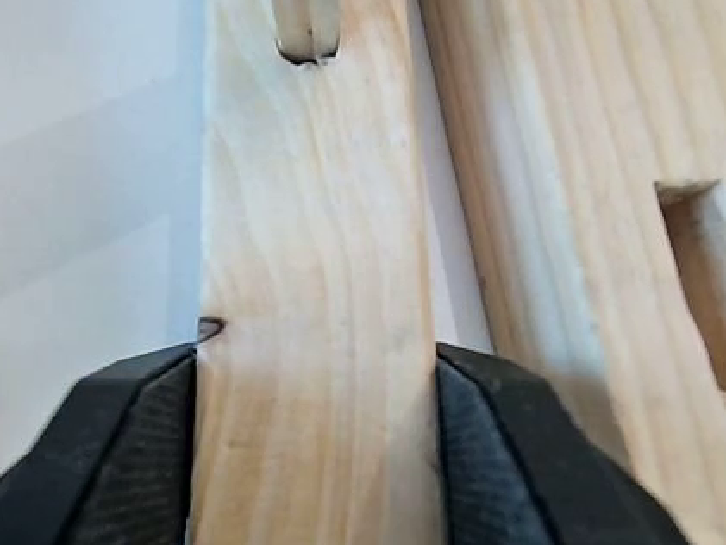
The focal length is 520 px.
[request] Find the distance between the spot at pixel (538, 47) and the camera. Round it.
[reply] 4 in
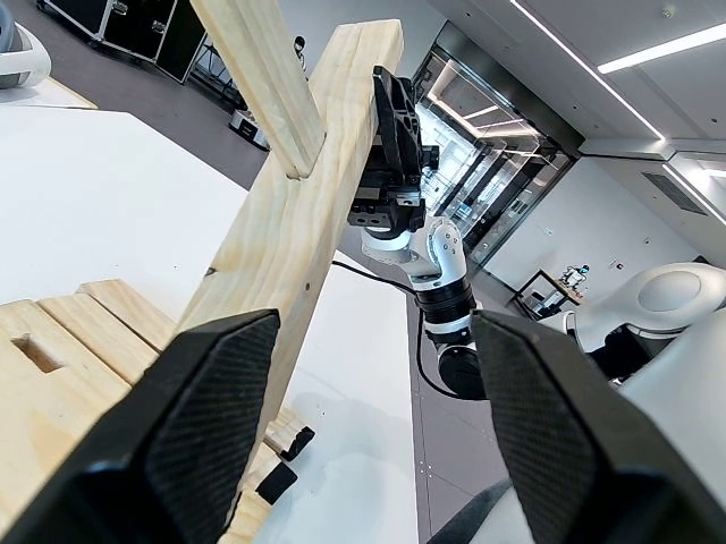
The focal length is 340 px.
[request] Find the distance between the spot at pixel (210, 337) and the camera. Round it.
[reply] 3 in
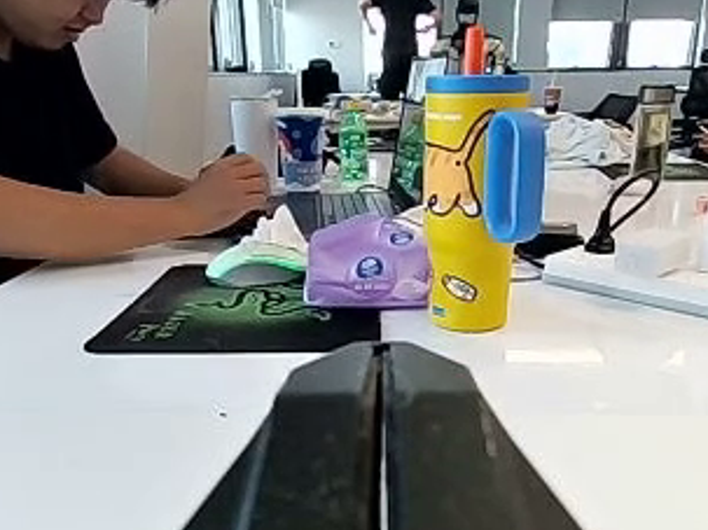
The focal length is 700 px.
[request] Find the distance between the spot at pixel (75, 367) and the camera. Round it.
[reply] 21 in
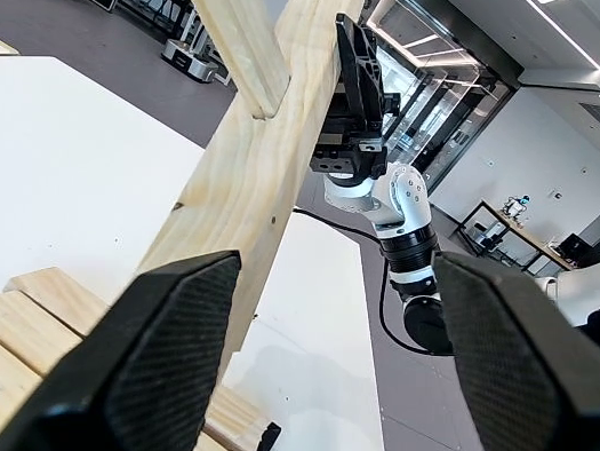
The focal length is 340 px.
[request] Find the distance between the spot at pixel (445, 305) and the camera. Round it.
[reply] 3 in
